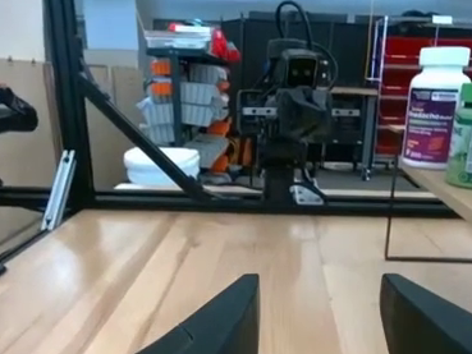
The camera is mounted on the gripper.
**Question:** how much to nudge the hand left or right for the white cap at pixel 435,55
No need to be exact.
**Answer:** 16cm to the right

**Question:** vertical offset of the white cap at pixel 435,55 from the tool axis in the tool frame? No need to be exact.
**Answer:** 6cm up

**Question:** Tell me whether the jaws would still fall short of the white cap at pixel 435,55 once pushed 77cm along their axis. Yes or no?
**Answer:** No

